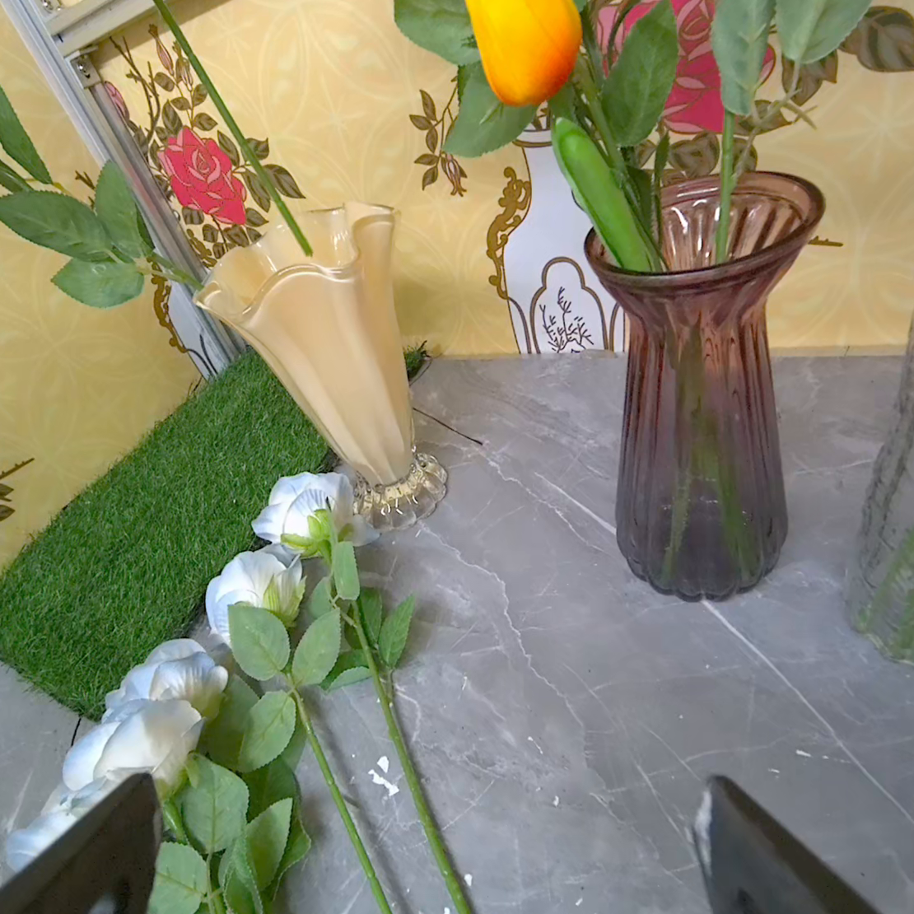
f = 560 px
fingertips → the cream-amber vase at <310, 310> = 30.0 centimetres
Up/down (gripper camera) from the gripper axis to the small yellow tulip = up
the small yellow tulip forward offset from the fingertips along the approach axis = 16.1 centimetres
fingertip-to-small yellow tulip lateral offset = right 3.1 centimetres
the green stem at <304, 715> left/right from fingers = left 7.7 centimetres
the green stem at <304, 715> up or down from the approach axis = down
